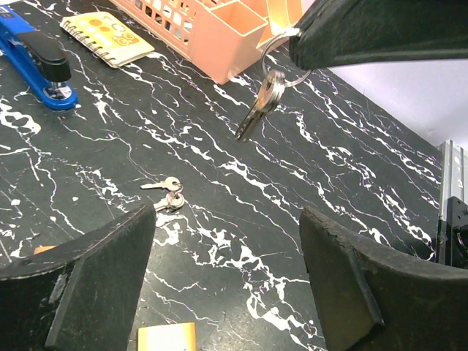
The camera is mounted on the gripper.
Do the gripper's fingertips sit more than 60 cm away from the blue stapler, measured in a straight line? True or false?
False.

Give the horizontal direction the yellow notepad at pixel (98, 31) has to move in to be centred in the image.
Right.

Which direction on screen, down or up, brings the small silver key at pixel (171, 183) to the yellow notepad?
Up.

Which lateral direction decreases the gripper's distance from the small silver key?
Left.

